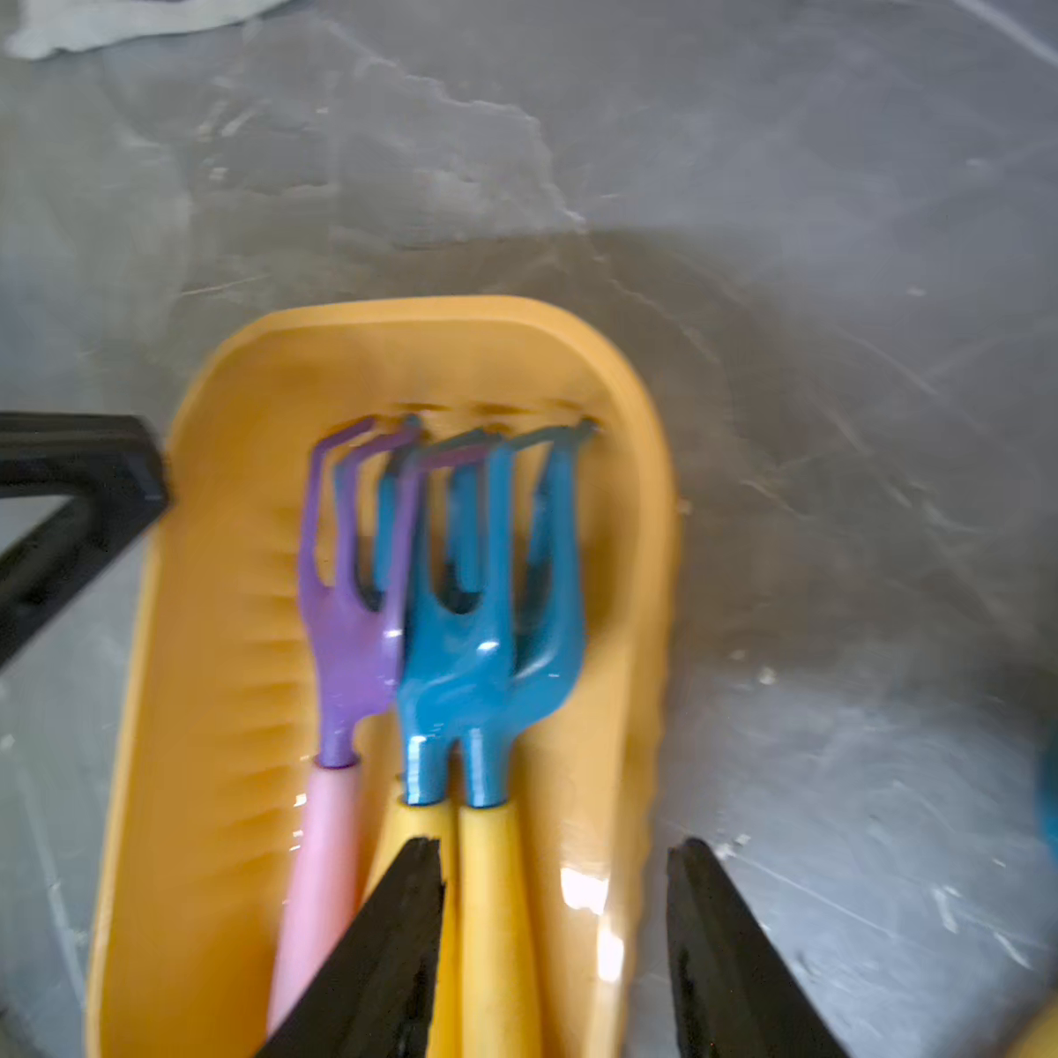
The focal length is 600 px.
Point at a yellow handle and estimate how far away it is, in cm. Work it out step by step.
Pixel: (499, 967)
Opposite edges: (463, 932), (530, 929)
Span in pixels = sqrt((530 - 463)^2 + (932 - 929)^2) = 67 px
Physical span: about 2.0 cm
Distance = focal length * physical span / span in pixels = 600 * 2.0 / 67 = 17.9 cm
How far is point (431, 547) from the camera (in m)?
0.178
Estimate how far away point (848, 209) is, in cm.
17.5
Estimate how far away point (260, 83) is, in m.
0.292
